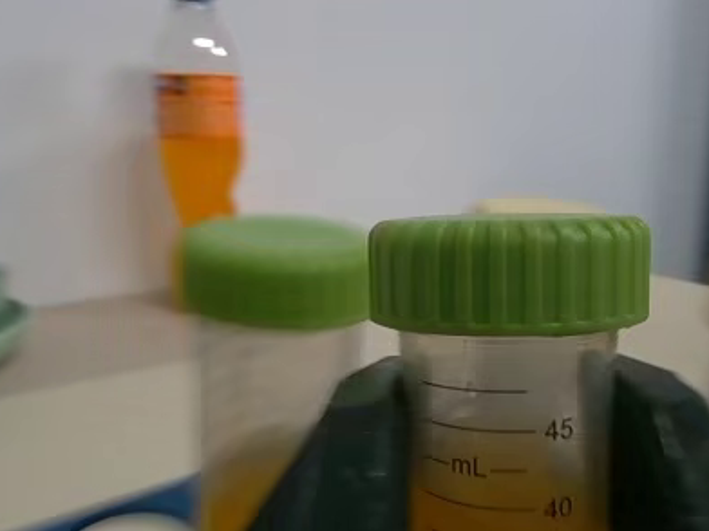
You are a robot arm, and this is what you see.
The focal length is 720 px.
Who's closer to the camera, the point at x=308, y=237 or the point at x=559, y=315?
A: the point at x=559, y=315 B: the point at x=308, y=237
A
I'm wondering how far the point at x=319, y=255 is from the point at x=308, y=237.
1.0 centimeters
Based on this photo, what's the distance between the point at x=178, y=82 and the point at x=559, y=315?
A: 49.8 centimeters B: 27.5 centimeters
A
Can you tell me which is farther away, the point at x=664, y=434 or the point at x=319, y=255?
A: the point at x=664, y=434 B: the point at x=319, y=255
B
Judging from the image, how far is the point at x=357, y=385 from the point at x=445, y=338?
1.4 centimeters
